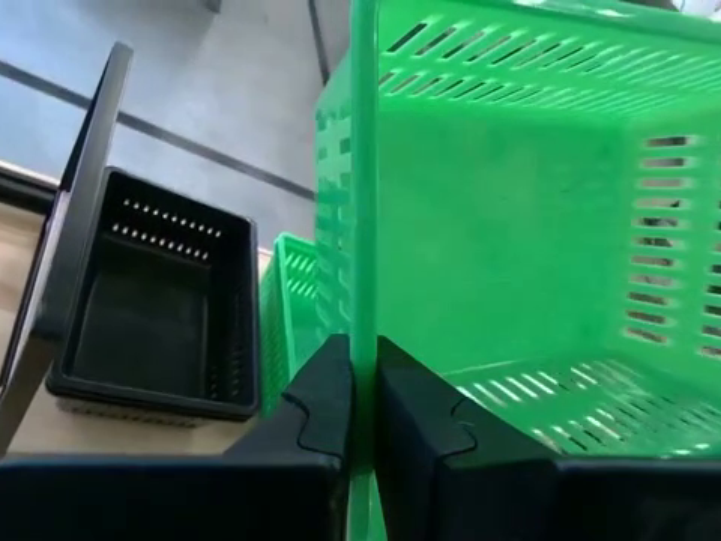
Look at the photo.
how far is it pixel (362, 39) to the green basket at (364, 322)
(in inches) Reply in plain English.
About 2.1 inches.

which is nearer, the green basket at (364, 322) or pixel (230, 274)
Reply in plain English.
That would be the green basket at (364, 322).

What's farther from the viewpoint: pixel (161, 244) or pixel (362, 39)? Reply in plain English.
Looks like pixel (161, 244).

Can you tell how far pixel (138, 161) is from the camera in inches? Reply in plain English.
Its depth is about 68.6 inches.

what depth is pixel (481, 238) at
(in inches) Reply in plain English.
Its depth is about 8.2 inches.

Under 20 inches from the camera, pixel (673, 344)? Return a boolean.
true

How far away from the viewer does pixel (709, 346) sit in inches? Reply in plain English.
It's roughly 8.7 inches from the lens.

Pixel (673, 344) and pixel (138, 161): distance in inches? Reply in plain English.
Around 72.6 inches, point to point.

